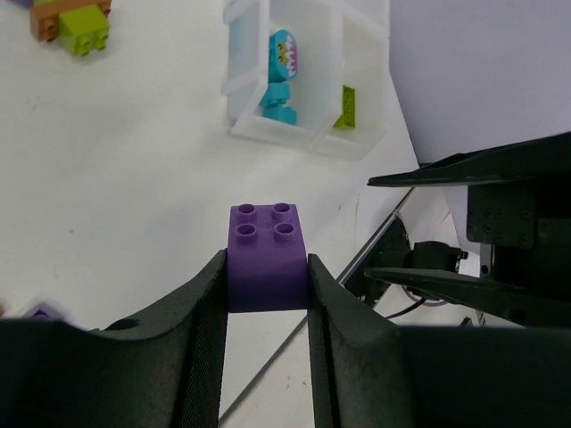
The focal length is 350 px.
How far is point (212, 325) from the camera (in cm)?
10.3
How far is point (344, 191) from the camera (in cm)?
57.5
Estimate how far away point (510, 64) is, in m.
0.567
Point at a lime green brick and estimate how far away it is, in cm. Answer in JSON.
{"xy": [84, 27], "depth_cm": 27.4}
